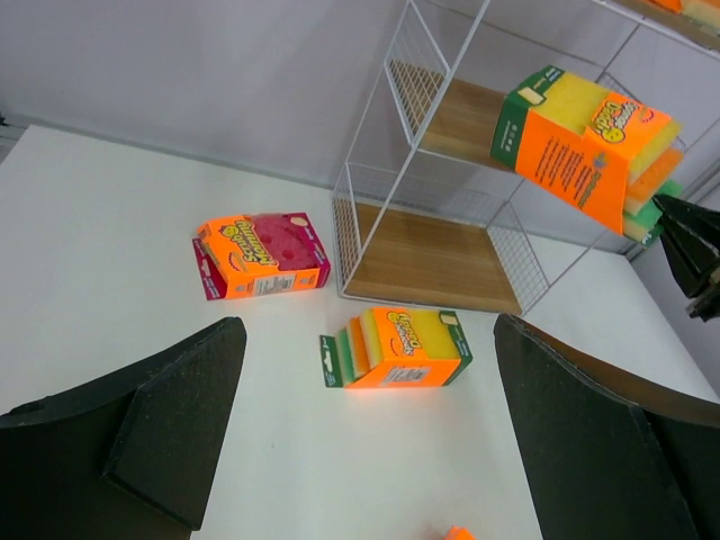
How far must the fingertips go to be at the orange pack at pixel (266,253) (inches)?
About 16.1 inches straight-line.

